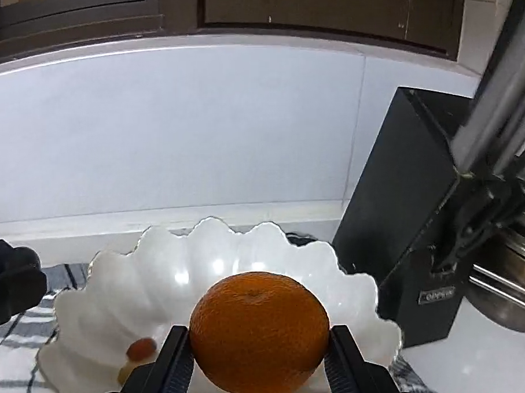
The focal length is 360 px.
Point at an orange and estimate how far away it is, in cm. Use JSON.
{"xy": [258, 329], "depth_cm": 10.3}
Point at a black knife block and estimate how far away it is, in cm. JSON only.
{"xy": [396, 225], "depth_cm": 28.4}
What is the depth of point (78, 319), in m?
0.277
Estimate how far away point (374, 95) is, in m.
0.369
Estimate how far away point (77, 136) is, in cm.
33.8
